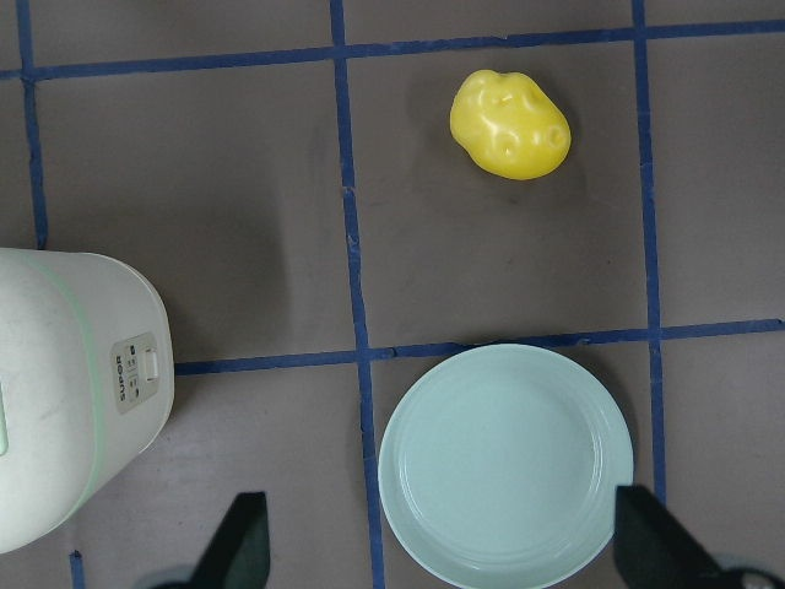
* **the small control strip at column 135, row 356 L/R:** Left.
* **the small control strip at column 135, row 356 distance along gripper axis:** 20.0 cm.
